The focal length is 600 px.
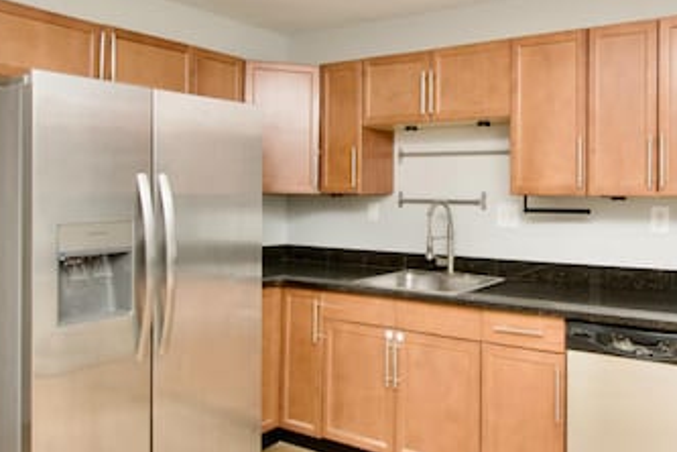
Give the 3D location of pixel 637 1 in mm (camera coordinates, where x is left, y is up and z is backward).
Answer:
(-1462, 1104, -2651)

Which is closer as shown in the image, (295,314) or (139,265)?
(139,265)

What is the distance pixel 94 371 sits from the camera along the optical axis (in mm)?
2444

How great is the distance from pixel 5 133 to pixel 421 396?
6.50ft

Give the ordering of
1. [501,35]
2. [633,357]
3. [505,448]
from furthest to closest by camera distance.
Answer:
[501,35] > [505,448] > [633,357]

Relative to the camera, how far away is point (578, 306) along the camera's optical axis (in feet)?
7.86

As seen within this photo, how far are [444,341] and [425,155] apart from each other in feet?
4.07

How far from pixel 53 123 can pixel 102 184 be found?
0.27 meters

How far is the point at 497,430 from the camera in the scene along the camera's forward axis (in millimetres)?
2638

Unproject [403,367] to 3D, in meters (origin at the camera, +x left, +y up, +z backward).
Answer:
(-0.33, -0.67, -2.94)

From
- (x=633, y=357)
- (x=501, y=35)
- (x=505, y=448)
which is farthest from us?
(x=501, y=35)

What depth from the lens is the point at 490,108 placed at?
291 centimetres

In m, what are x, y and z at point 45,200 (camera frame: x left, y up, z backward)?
(0.96, 0.10, -2.27)

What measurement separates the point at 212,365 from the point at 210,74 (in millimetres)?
1561

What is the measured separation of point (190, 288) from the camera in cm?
270

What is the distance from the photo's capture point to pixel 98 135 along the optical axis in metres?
2.39

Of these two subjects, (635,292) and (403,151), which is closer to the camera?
(635,292)

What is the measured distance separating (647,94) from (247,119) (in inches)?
71.5

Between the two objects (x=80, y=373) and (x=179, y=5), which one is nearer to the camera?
(x=80, y=373)

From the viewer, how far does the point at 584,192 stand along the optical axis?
102 inches

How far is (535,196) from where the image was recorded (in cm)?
303

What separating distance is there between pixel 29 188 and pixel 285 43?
240 centimetres

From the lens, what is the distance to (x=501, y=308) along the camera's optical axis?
2563 millimetres
